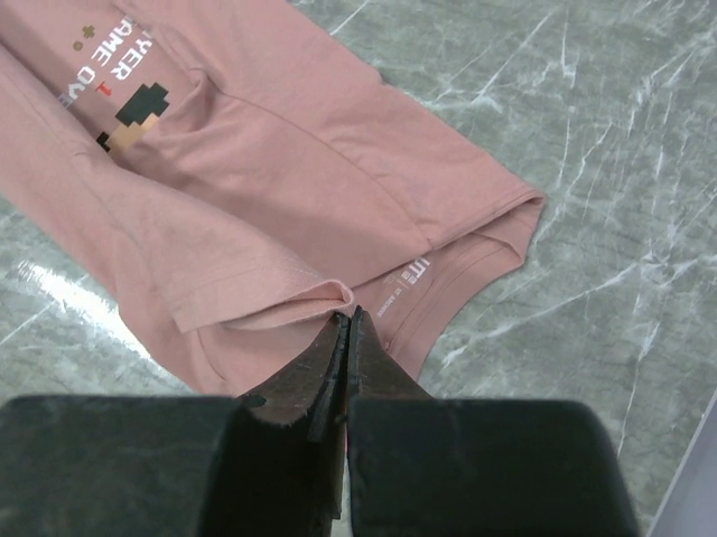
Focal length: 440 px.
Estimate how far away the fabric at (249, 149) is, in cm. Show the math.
True size ≈ 25.7 cm
Opposite edges: (122, 318), (332, 39)
Size in the image = √((332 − 122)² + (318 − 39)²) = 349 px
Distance = focal length × true size / size in the image = 440 × 25.7 / 349 = 32.4 cm
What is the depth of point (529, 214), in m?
0.321
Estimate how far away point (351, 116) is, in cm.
32.8
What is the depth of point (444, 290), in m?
0.322
